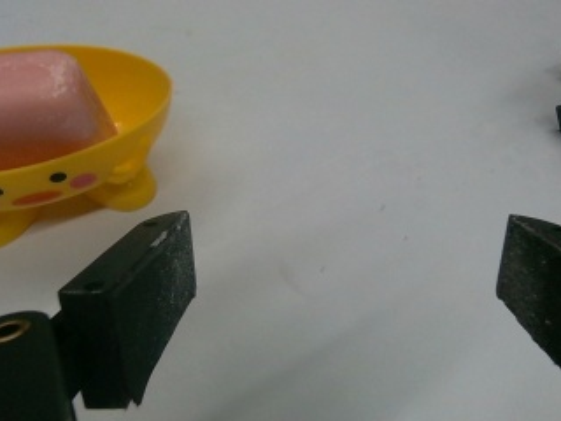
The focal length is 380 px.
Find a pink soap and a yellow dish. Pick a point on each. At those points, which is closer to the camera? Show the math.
Pink soap: pixel (23, 114), depth ≈ 12.8 cm
Yellow dish: pixel (102, 171), depth ≈ 15.7 cm
Compare the depths: 12.8 < 15.7
Closer to the camera: pink soap
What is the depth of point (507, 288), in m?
0.092
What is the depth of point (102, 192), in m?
0.187
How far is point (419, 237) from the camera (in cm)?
21.1
